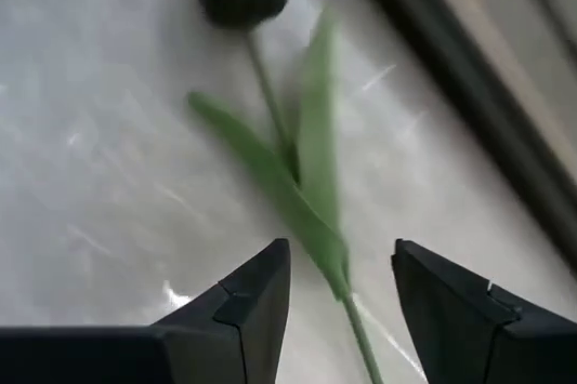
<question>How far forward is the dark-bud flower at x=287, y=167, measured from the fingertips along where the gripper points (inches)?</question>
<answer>1.6in</answer>
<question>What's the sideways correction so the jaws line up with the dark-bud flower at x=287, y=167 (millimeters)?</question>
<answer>left by 21mm</answer>
